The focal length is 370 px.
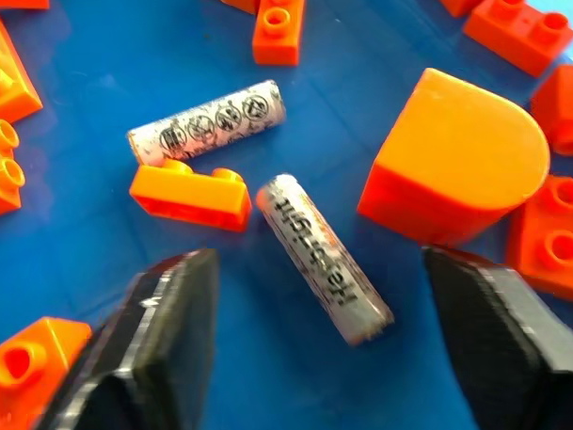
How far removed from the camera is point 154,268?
8.3cm

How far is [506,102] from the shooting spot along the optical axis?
9.4 cm

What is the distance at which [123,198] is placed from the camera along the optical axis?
0.418 ft

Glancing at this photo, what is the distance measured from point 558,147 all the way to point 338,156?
2.80 inches

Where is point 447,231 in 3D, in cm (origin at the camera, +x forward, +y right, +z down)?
(10.1, 4.3, 0.5)

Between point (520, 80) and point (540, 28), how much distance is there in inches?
0.67

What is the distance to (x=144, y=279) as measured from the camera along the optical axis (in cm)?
7.5

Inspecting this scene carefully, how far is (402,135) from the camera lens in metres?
0.09

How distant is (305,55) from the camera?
14.6cm

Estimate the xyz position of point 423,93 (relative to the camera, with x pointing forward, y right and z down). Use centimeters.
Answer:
(9.5, 3.5, -3.1)

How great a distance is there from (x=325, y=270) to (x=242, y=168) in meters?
0.05

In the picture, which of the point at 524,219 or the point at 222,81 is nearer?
the point at 524,219

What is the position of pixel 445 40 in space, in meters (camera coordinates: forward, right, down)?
(0.146, 0.062, -0.068)

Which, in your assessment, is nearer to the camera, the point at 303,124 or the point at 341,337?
the point at 341,337

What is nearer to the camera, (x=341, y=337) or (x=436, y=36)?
(x=341, y=337)

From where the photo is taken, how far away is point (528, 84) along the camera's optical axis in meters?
0.14

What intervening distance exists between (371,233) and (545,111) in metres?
0.07

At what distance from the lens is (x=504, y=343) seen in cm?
6.5

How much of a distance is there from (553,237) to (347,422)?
76mm

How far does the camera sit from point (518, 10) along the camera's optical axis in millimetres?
134

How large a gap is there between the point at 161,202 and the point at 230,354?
0.05m
